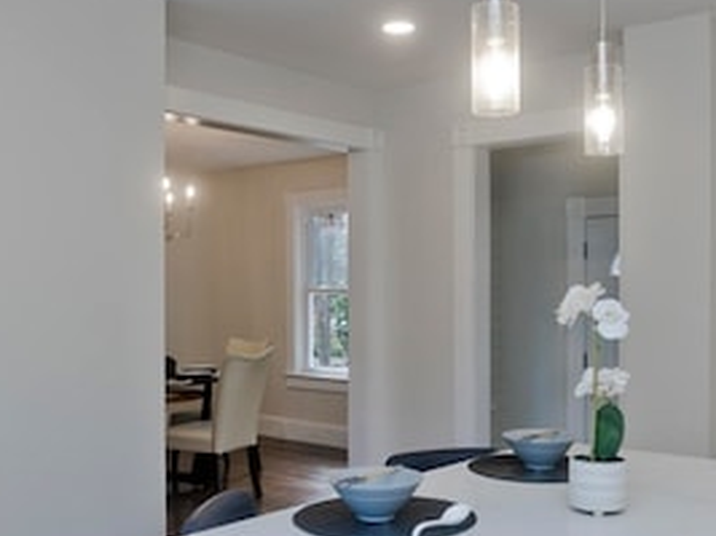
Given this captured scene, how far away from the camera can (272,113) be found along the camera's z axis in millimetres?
4361

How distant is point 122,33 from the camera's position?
3.39 meters

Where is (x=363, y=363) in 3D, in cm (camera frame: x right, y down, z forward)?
(4, 55, 490)

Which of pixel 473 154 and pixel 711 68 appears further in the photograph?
pixel 473 154

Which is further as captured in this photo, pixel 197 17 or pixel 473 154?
pixel 473 154

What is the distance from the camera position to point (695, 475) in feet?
7.40

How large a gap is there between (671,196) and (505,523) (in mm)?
2373

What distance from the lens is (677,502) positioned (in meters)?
1.95

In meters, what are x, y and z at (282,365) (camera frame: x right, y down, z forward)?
(-0.69, 0.93, 8.03)

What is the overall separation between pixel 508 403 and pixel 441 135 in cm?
238

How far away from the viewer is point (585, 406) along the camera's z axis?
567 centimetres

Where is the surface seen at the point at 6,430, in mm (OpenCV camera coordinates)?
(-1214, 568, 3000)

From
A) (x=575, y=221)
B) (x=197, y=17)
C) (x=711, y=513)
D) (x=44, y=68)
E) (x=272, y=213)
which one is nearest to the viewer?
(x=711, y=513)

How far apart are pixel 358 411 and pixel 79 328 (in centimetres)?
207

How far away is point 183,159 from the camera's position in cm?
787

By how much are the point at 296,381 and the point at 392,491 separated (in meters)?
6.21

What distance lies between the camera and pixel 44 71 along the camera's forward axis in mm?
3151

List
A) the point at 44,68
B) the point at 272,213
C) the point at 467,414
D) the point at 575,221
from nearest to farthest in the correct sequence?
the point at 44,68 → the point at 467,414 → the point at 575,221 → the point at 272,213

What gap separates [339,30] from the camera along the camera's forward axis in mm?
3857

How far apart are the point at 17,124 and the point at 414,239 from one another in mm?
2295

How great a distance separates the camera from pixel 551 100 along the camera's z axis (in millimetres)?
4253

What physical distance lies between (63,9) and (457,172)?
7.04 feet

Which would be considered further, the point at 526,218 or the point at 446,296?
the point at 526,218
